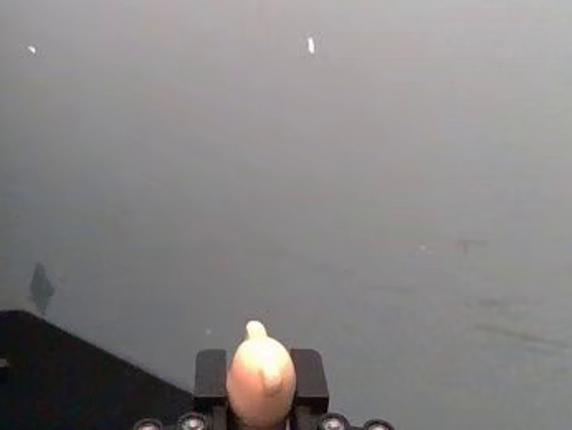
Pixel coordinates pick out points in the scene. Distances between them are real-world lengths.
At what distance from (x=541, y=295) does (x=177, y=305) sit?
38.0 cm

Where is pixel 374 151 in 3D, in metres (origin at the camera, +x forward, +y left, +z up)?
(0.499, -0.066, 0.049)

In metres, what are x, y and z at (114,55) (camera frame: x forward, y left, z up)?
(0.673, 0.183, 0.171)

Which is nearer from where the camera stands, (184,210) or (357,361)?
(357,361)

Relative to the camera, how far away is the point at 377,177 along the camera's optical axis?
0.50m

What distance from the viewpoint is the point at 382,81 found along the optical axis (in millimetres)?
481

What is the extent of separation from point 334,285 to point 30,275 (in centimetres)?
53.1

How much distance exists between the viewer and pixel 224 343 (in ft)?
2.17

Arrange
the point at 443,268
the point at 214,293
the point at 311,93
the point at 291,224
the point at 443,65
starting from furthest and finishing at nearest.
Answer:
the point at 214,293, the point at 291,224, the point at 311,93, the point at 443,268, the point at 443,65

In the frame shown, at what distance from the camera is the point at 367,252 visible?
524 mm

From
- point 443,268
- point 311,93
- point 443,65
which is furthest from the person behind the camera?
point 311,93

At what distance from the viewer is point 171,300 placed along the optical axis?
703 millimetres

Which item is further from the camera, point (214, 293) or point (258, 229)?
point (214, 293)

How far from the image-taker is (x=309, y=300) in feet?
1.89

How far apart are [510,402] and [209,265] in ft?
0.98

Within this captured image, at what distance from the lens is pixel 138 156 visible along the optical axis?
68.5 cm

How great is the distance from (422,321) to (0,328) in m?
0.62

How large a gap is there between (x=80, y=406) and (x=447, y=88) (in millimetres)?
493

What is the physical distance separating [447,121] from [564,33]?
9.3cm

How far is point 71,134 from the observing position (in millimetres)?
760

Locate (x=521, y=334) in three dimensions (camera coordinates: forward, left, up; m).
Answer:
(0.461, -0.158, -0.080)

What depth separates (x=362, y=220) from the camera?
1.709ft

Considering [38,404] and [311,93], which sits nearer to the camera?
[311,93]
